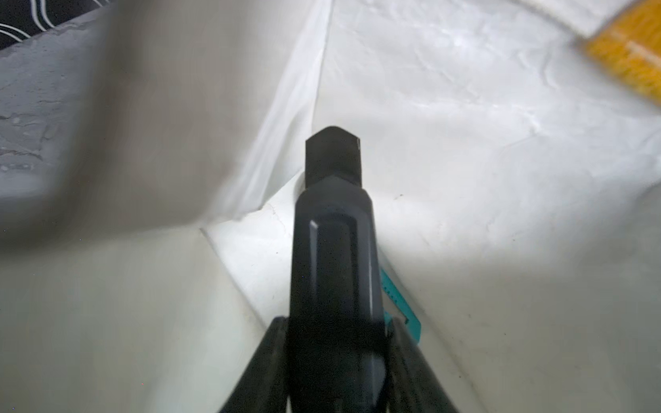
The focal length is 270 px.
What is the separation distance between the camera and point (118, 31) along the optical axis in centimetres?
25.9

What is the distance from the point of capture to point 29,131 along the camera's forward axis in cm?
24.1

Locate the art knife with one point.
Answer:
(331,247)

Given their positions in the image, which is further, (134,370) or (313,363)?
(134,370)

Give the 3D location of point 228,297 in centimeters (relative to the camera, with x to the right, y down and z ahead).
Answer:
(-8.3, 6.9, 22.9)

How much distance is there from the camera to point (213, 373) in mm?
221

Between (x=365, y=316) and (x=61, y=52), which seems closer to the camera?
(x=365, y=316)

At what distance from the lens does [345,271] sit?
90mm

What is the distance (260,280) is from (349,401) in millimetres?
163

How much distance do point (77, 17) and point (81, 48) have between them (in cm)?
3.6

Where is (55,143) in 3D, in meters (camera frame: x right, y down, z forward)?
(-0.241, -0.052, 0.240)

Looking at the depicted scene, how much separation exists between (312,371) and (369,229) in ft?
0.146

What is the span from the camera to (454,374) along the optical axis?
22.6 cm

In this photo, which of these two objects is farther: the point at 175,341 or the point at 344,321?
the point at 175,341

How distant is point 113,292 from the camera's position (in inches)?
8.85

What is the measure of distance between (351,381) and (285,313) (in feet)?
0.509

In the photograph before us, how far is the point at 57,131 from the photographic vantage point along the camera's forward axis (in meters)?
0.242

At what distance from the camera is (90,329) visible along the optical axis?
220 mm
